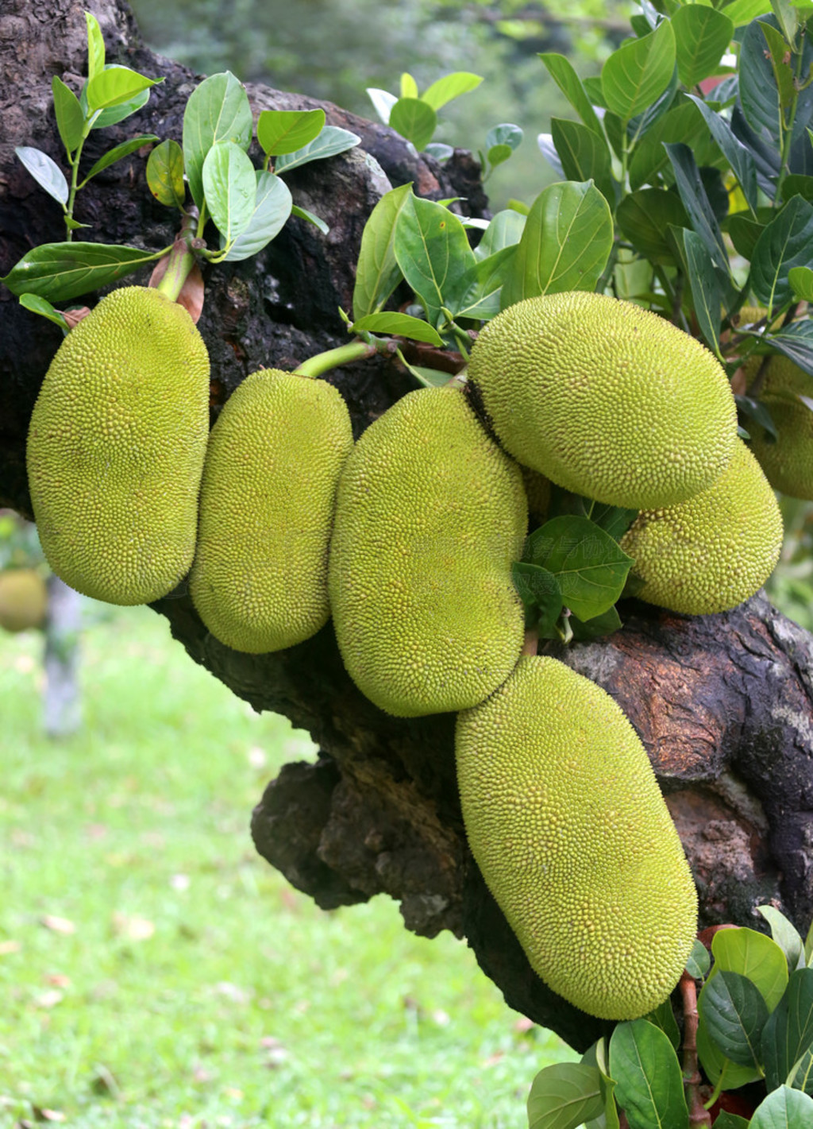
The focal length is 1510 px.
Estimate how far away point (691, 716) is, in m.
1.498
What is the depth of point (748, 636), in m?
1.569
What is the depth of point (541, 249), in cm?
144.2
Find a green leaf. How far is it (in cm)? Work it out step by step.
Location: (213, 125)
Endpoints: (192, 198), (231, 74)
Span in pixels = sqrt((231 - 192)**2 + (198 - 74)**2) = 130 px
True span ~ 12.6 cm
Depth = focal length * true span / span in pixels = 1510 * 12.6 / 130 = 146.4 cm
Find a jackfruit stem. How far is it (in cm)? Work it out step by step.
Location: (335, 358)
Endpoints: (294, 372), (375, 346)
Span in pixels = sqrt((375 - 294)**2 + (372 - 346)**2) = 85 px
True span ~ 8.3 cm
Depth = focal length * true span / span in pixels = 1510 * 8.3 / 85 = 147.4 cm
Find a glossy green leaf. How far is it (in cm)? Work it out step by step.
Location: (379, 254)
Endpoints: (364, 316), (394, 189)
Span in pixels = sqrt((394 - 364)**2 + (316 - 189)**2) = 130 px
True span ~ 13.0 cm
Depth = focal length * true span / span in pixels = 1510 * 13.0 / 130 = 151.0 cm
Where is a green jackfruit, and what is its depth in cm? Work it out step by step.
Location: (577, 839)
Endpoints: (513, 673), (641, 1011)
Span in pixels = sqrt((641 - 513)**2 + (1011 - 673)**2) = 361 px
True span ~ 32.0 cm
Depth = focal length * true span / span in pixels = 1510 * 32.0 / 361 = 133.9 cm
